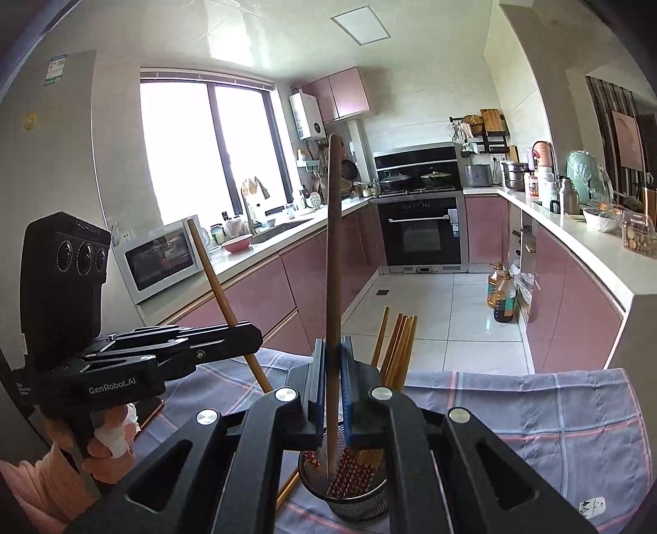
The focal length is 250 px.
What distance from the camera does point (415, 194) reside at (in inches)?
78.14

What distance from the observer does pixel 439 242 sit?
2075 millimetres

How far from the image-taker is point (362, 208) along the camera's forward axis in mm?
2145

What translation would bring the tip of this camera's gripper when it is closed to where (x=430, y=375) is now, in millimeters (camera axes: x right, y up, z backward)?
(142, -93, -190)

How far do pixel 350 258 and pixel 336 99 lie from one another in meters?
1.703

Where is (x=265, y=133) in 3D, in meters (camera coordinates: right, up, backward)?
(-0.595, 1.389, -1.983)

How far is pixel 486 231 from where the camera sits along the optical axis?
1.816 meters

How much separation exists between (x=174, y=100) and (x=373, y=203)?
188.9cm

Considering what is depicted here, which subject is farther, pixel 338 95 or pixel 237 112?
pixel 338 95

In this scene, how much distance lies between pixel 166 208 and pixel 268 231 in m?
0.704

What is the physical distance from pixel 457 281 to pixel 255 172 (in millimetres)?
1972

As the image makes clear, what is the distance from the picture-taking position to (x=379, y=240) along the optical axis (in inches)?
91.89

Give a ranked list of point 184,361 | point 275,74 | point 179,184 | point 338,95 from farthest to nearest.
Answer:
point 338,95 → point 275,74 → point 179,184 → point 184,361

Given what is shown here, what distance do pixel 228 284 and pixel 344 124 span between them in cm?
232.0

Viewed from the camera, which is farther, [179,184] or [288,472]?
[179,184]

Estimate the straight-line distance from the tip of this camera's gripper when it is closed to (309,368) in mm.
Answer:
38

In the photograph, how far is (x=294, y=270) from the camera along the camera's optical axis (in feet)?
4.280

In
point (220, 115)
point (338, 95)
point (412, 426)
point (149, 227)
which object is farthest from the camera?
point (338, 95)

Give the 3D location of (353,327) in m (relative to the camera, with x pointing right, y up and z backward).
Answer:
(0.171, -0.314, -1.771)

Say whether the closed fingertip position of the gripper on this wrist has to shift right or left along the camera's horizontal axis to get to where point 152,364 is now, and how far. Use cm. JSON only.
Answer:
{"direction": "left", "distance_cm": 7.5}

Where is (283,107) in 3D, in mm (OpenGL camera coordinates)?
(-439, 1680, -1940)

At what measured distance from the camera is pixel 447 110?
73.38 inches

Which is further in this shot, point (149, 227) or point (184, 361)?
point (149, 227)

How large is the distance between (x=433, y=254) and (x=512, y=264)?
0.778 metres

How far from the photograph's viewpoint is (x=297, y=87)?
78.78 inches

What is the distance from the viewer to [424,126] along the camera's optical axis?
6.750 ft

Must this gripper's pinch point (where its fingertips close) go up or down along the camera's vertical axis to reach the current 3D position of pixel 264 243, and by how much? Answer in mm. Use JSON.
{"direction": "up", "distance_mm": 236}
